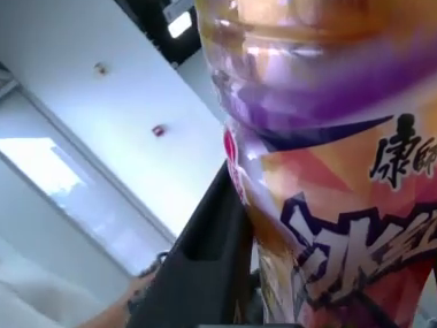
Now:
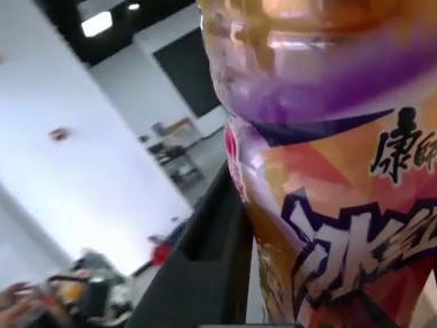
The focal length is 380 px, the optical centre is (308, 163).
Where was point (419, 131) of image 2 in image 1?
on the gripper
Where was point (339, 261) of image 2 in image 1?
moved
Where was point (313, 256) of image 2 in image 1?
moved
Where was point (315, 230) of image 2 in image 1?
moved
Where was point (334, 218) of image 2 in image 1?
moved
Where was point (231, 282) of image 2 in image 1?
on the gripper
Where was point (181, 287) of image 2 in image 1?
on the gripper
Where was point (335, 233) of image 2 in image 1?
moved
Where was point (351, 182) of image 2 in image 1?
moved
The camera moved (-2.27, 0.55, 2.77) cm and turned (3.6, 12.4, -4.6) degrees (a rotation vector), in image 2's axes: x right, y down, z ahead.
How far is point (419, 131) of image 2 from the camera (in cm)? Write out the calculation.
In image 1: it moves with the camera, so can't triangulate
Depth by eye ≈ 6.8 cm
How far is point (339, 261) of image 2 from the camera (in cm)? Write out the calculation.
In image 1: it moved, so can't triangulate
Depth by eye ≈ 8.2 cm
